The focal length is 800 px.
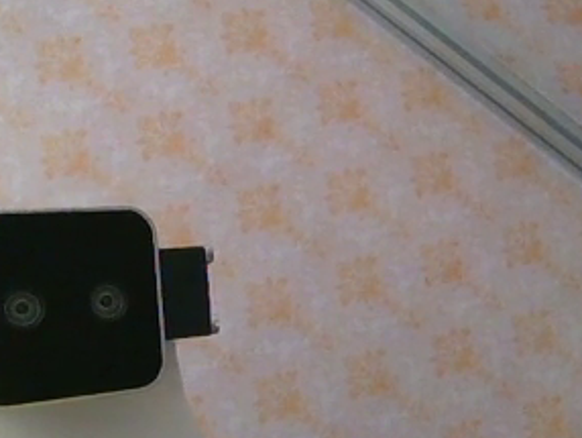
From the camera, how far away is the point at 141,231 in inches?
7.14

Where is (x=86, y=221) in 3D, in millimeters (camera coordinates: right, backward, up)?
(-44, -176, -1)

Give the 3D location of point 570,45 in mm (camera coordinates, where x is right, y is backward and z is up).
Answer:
(266, -764, 163)

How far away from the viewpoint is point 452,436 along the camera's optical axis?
79.1 centimetres

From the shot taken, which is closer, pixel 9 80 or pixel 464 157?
pixel 9 80

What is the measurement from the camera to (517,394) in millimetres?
811

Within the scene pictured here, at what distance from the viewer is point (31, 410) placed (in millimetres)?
169

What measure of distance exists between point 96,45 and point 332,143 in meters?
0.255

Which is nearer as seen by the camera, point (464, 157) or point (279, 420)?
point (279, 420)

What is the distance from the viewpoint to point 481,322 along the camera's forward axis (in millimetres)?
821

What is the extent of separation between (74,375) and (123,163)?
0.647 meters

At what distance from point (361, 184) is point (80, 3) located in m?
0.335

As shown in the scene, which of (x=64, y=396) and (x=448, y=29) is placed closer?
(x=64, y=396)

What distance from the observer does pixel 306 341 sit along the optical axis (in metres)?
0.790

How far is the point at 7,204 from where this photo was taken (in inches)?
30.60

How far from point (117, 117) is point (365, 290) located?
0.990 ft

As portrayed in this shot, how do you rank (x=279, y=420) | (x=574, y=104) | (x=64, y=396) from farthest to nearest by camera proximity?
(x=574, y=104)
(x=279, y=420)
(x=64, y=396)

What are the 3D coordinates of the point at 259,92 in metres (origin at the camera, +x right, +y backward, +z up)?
(-0.032, -0.839, 0.128)

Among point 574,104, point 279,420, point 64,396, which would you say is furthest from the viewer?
point 574,104

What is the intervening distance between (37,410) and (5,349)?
15mm

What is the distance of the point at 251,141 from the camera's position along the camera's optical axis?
2.711 feet

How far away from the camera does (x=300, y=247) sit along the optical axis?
81.0cm

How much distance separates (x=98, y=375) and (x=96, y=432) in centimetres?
1.3
